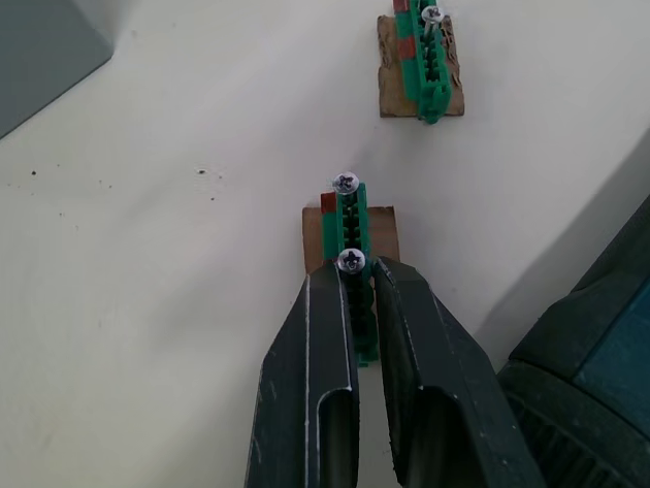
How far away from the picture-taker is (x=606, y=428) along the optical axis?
7.1 cm

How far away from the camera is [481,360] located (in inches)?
2.59

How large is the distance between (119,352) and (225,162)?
6.5cm

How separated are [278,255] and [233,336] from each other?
0.03 metres

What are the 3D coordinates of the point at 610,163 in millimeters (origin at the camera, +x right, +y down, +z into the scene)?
(87, -25, 121)

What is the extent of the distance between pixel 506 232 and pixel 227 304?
0.08 metres

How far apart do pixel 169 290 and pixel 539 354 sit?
0.10 meters

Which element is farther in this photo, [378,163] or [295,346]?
[378,163]

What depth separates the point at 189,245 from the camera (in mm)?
120

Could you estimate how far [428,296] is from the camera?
0.252ft

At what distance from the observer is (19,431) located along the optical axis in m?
0.11

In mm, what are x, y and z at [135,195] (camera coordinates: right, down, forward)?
(-61, -16, 129)

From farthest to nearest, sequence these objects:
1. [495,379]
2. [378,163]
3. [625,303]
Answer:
[378,163] → [625,303] → [495,379]

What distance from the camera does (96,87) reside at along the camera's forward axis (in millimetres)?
144

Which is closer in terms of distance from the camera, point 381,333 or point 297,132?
point 381,333

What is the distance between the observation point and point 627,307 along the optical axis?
0.09 metres

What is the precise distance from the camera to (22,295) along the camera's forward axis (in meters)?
0.12

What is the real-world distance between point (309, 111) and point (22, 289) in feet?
0.34

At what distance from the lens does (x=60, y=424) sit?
0.11 m

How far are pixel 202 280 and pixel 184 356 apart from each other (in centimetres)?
2.2

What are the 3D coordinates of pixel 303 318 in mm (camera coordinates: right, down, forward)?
(-4, 13, 74)

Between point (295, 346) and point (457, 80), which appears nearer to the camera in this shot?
point (295, 346)

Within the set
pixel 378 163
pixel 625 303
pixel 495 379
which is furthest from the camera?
pixel 378 163
